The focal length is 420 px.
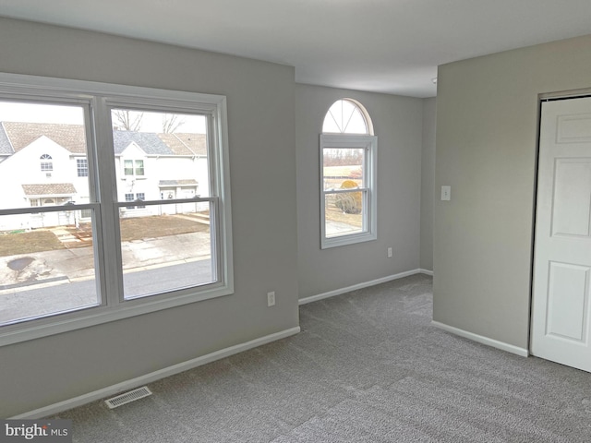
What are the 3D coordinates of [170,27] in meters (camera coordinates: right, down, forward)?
(-0.73, -1.14, 2.48)

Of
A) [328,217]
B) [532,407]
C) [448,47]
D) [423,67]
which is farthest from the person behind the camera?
[328,217]

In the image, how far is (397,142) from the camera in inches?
204

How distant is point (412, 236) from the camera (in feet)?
18.2

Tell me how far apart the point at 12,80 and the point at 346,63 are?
2303 mm

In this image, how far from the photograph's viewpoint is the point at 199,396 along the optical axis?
2.74 m

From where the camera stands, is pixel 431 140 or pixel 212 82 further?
pixel 431 140

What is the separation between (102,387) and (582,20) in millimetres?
3685

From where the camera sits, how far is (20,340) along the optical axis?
242 centimetres

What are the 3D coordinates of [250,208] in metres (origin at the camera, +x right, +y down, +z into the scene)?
(-0.36, -0.11, 3.35)

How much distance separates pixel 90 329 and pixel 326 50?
97.1 inches

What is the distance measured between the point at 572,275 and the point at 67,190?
3.43 m

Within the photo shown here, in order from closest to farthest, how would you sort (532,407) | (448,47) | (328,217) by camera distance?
(532,407) → (448,47) → (328,217)

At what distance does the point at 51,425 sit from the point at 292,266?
2.02 meters

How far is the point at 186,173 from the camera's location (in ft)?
10.1

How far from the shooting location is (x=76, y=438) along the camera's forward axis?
2.32m

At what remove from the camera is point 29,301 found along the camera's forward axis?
2.50 m

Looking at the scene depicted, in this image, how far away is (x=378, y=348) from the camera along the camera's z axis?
3387 millimetres

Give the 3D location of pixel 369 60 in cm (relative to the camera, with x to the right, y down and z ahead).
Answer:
(59, -127, 333)

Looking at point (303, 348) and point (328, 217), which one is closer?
point (303, 348)

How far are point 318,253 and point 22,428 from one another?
9.65 feet

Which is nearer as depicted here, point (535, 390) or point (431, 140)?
point (535, 390)

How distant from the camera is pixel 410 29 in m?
2.58
